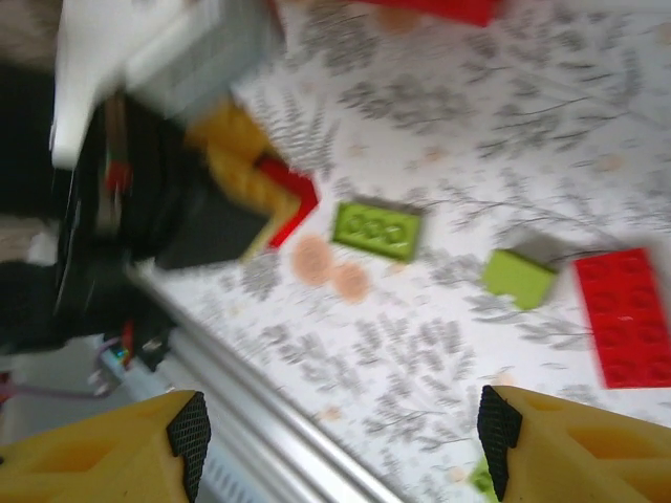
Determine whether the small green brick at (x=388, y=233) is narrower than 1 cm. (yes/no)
no
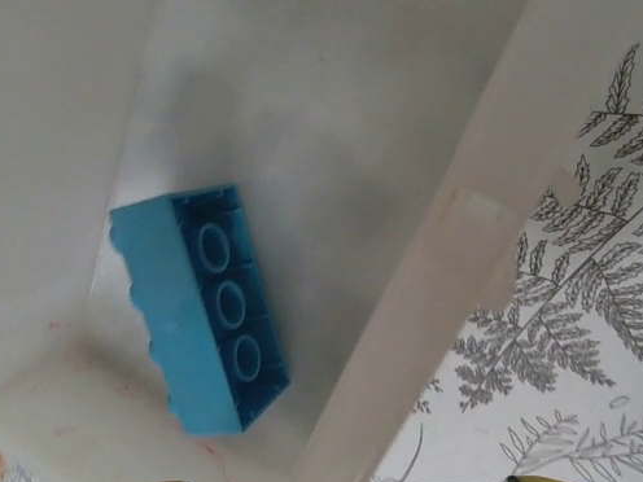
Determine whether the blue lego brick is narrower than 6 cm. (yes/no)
yes
